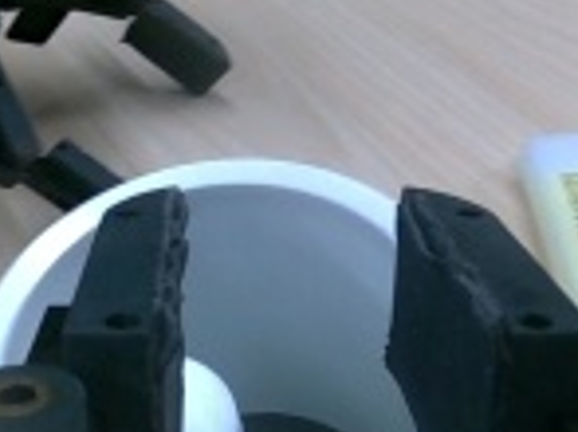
The spot at (253,276) is at a depth of 184 mm.
Comparing how far the spot at (363,265) and the spot at (485,378) are from the camera, the farther is the spot at (363,265).
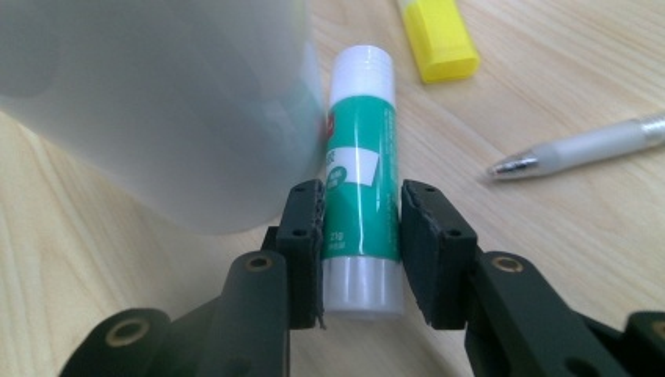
The spot at (204,288) is at a depth of 120 mm.
Comparing how far the green glue stick at (361,181) and the white mug at (156,101) are from the camera, the farther is the green glue stick.
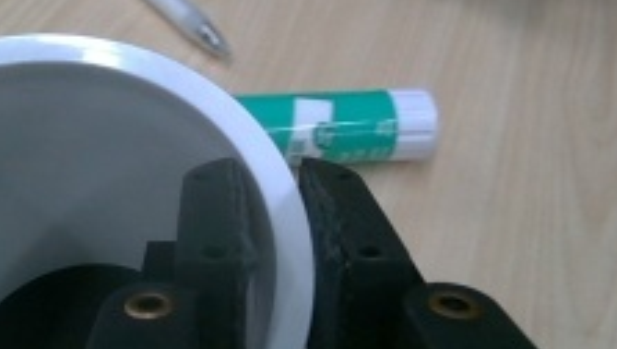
The green-and-white glue stick at (338,123) is at a depth of 204 mm.
Comparing how far the spot at (446,73) and the spot at (4,81) are from the camera, the farther is the spot at (446,73).
